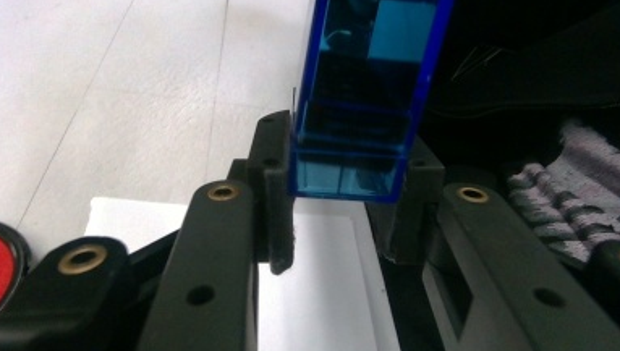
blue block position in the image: (363, 102)
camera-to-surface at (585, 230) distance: 26.2 cm
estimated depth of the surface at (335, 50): 7.7 cm
